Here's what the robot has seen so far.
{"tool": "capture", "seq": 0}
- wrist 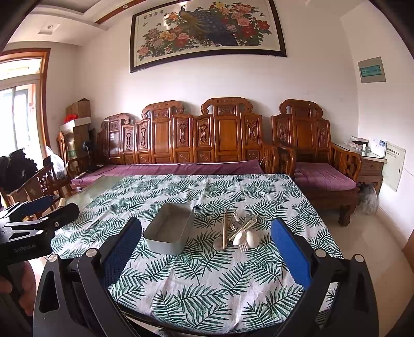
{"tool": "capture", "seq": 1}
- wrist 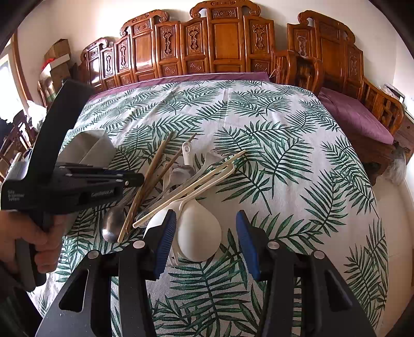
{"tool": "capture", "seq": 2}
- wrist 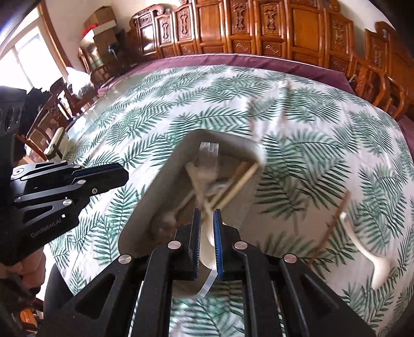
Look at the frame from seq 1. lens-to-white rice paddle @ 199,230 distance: 0.149 m
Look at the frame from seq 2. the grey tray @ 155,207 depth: 0.212 m
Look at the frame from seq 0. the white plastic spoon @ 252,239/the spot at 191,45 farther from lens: The spot at 191,45
